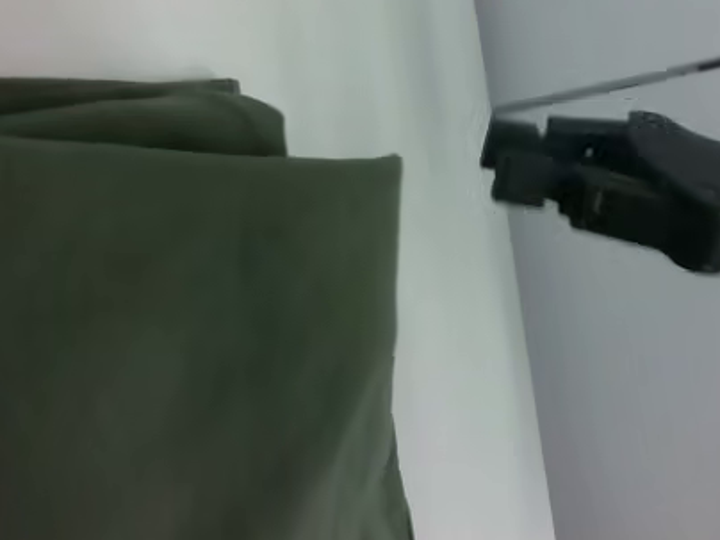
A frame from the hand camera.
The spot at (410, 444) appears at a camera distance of 56 cm.
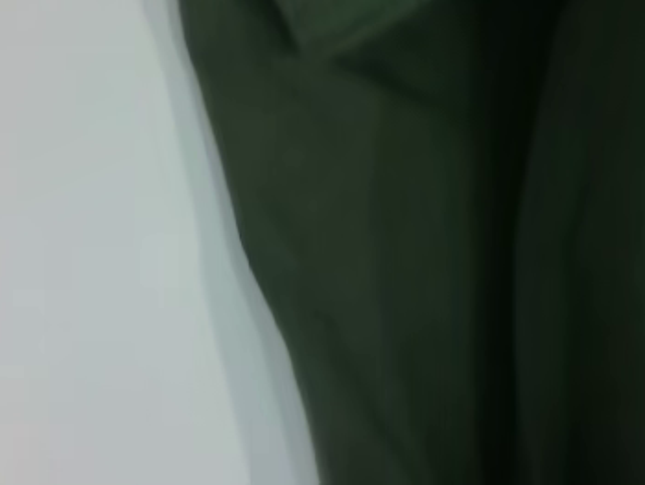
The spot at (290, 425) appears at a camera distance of 17 cm.
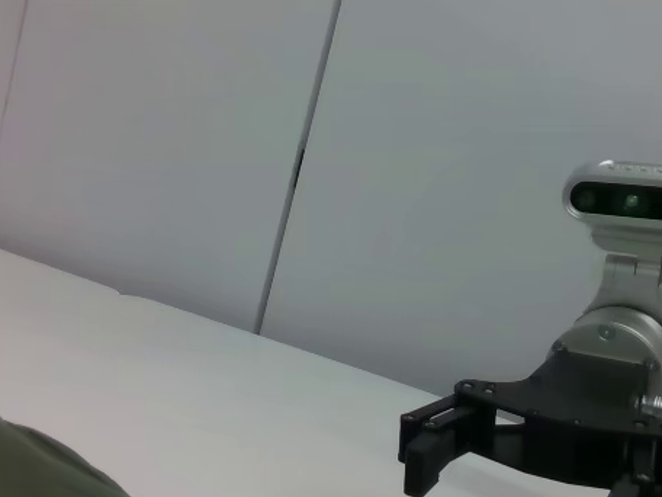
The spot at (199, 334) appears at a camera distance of 85 cm.
